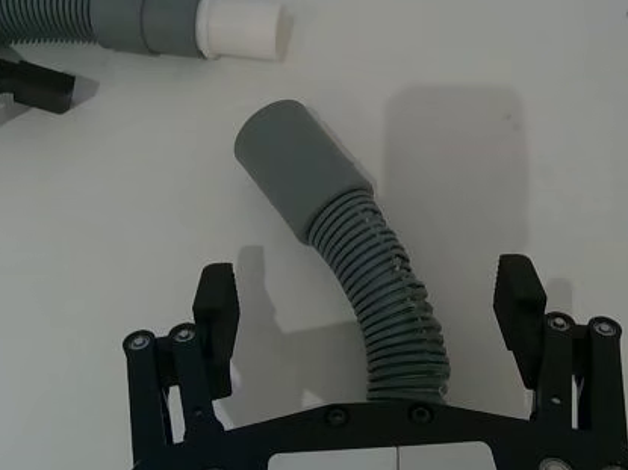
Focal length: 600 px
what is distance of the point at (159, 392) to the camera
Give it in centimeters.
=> Around 14.1 cm
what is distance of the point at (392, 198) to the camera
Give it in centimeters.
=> Around 17.7 cm
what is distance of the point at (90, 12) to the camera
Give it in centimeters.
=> Around 19.5 cm
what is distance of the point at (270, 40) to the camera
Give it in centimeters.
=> Around 18.8 cm
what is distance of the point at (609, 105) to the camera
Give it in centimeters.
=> Around 17.6 cm
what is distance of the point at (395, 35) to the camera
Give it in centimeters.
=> Around 19.6 cm
